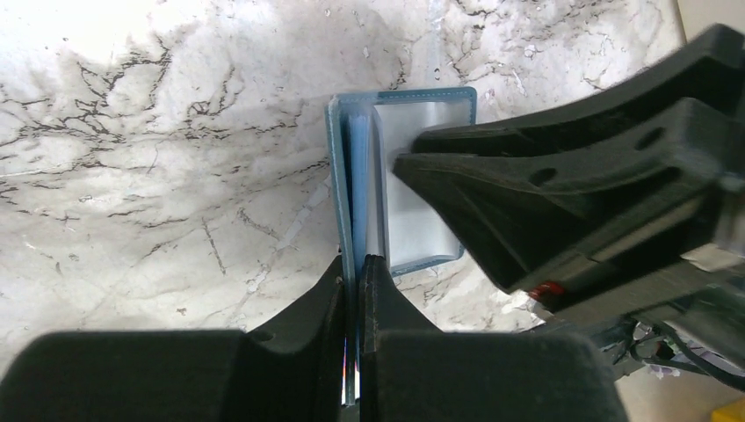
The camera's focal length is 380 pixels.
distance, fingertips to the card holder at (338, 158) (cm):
5.0
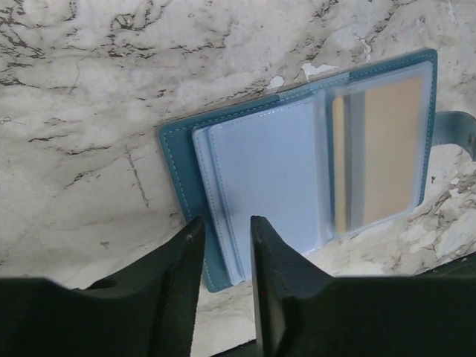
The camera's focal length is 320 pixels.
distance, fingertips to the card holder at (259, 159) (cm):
3.4
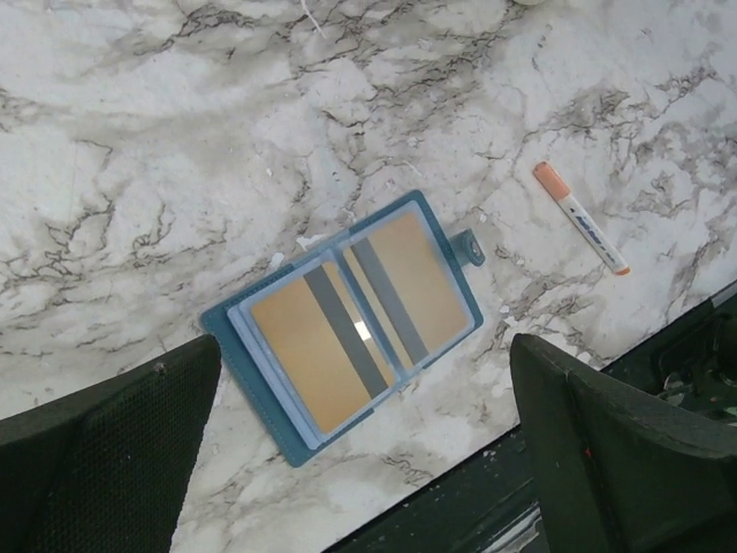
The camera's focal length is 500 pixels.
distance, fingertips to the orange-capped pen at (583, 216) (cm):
29.5
